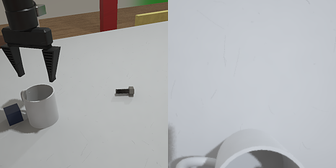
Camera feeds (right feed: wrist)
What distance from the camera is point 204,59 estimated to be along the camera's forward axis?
250 millimetres

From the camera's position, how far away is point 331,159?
26.0cm

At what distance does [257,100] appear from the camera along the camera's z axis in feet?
0.835

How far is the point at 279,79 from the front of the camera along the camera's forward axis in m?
0.259

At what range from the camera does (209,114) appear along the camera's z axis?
0.811ft

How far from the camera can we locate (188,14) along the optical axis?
0.251 meters

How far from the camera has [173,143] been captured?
0.789ft

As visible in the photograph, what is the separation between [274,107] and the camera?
0.841 feet

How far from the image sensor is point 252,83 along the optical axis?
255 millimetres
